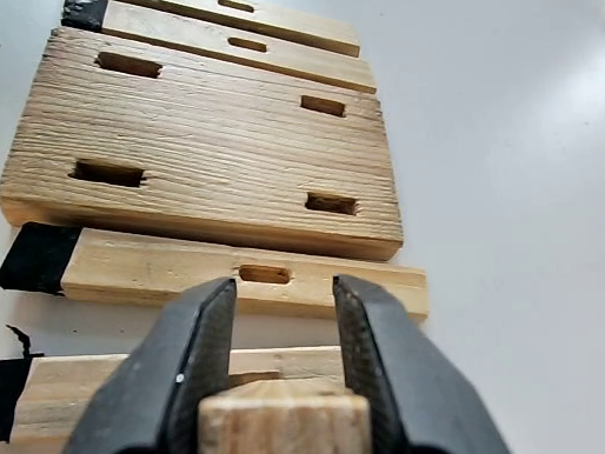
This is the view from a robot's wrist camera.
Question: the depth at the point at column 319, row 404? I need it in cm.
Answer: 6.0 cm.

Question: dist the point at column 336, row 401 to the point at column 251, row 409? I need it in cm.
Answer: 1.5 cm.

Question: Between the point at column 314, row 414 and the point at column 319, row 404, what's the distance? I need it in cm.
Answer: 0.2 cm.

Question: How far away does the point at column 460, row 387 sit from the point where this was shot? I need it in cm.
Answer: 5.7 cm.

